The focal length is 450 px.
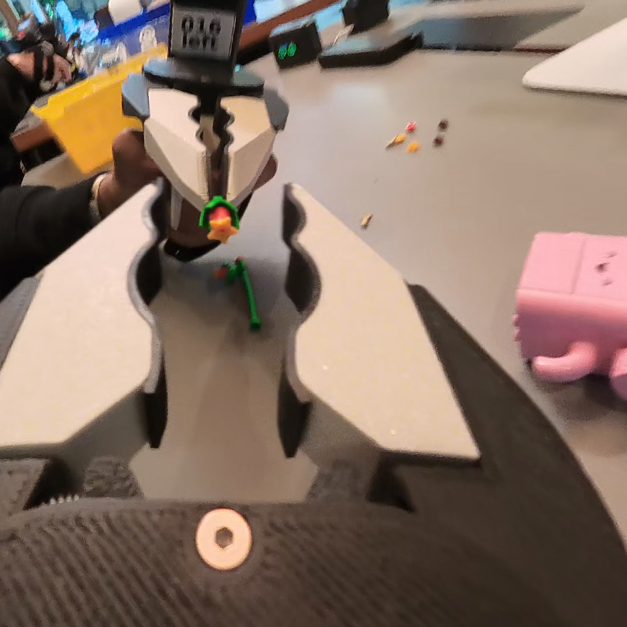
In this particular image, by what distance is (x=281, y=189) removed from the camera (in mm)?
384

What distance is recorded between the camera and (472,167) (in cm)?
32.4

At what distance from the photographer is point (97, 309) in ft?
0.263

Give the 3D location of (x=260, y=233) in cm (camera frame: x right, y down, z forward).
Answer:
(-4.3, -6.2, 33.9)

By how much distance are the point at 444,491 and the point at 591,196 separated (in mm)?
256

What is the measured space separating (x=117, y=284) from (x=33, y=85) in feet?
3.752

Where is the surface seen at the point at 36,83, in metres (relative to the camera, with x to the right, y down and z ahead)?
(-0.653, -0.538, 0.888)

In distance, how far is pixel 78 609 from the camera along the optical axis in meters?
0.047

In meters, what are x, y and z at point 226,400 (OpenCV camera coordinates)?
(-0.046, 0.041, 0.231)

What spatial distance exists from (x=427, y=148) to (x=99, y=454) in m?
0.353

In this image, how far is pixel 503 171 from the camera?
311 millimetres

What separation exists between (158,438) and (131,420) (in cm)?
11.2

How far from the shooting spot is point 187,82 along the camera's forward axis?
221mm

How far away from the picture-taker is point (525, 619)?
5.6 centimetres

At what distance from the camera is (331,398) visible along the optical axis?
2.95 inches

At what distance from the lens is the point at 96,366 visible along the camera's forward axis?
0.235 feet
